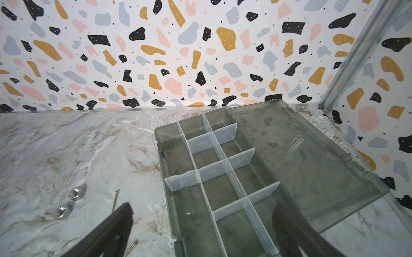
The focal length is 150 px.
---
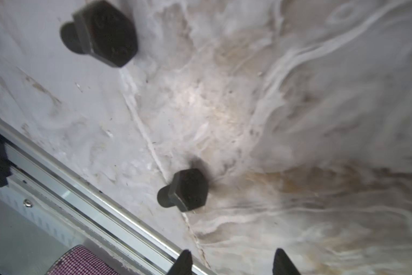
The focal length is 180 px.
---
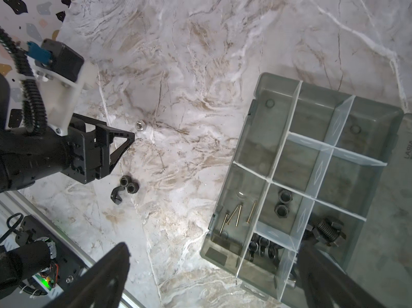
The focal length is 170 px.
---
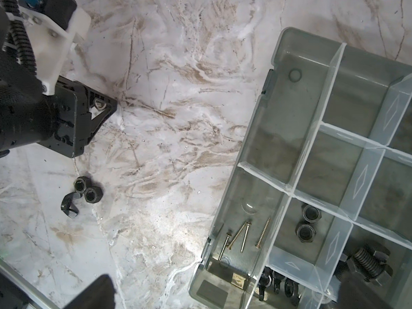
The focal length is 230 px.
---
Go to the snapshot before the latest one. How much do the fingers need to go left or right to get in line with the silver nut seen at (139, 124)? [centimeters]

15.7cm left or so.

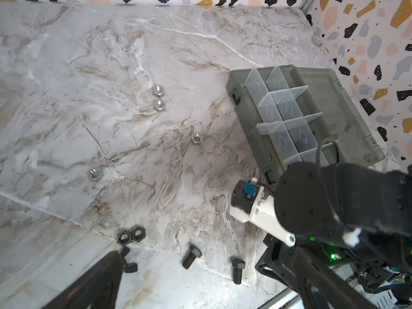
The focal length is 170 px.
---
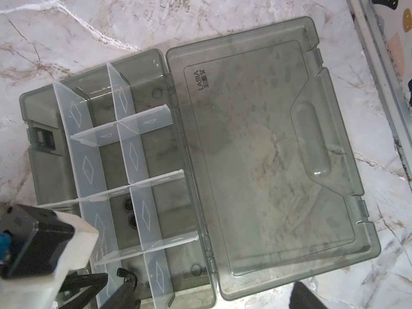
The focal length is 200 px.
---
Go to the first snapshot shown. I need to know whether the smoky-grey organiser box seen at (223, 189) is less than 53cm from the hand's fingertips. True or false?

true

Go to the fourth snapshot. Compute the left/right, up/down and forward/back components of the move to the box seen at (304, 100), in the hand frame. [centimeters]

9.7cm right, 1.7cm up and 21.6cm forward in the gripper frame.

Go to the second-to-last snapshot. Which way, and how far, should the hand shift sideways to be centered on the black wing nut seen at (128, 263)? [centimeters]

My estimate is 12.7cm left.

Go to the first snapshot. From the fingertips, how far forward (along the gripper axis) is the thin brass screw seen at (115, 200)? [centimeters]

14.6cm in the pointing direction.

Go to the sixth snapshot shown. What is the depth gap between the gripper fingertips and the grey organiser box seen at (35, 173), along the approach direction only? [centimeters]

17.5cm ahead.

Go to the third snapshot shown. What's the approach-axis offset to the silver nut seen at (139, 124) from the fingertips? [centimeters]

The silver nut seen at (139, 124): 30.0cm.

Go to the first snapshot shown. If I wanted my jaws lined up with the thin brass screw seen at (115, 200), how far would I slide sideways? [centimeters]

I'd say 18.0cm left.

